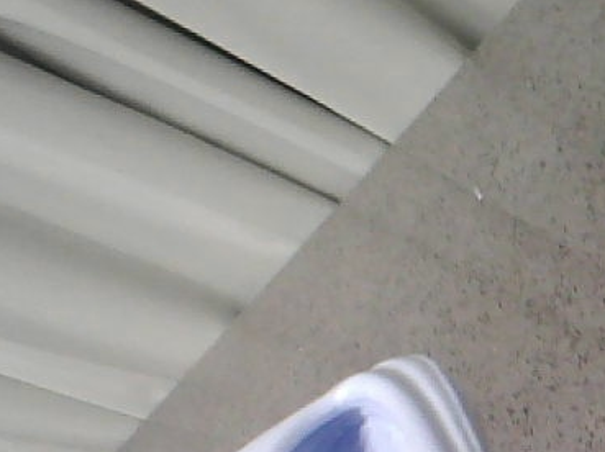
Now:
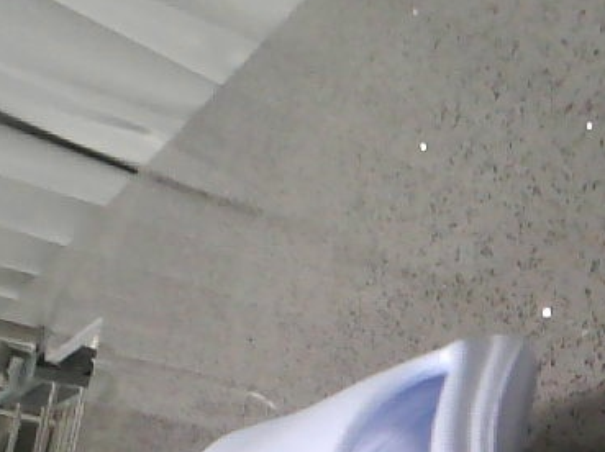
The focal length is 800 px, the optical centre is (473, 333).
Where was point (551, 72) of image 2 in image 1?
hidden
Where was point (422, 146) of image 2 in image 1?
hidden
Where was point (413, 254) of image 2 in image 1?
out of view
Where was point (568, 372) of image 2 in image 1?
out of view
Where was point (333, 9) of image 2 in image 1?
[238, 350]
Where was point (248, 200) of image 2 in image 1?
out of view
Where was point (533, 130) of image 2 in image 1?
hidden
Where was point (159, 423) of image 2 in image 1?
out of view
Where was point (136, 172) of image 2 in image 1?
out of view
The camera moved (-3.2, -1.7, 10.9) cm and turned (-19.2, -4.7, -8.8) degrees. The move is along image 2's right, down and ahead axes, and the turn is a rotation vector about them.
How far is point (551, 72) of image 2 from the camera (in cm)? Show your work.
Same point in image 1: hidden, so can't triangulate
Depth by eye ≈ 35.4 cm
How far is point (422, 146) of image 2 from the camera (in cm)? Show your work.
Same point in image 1: hidden, so can't triangulate
Depth by eye ≈ 42.4 cm
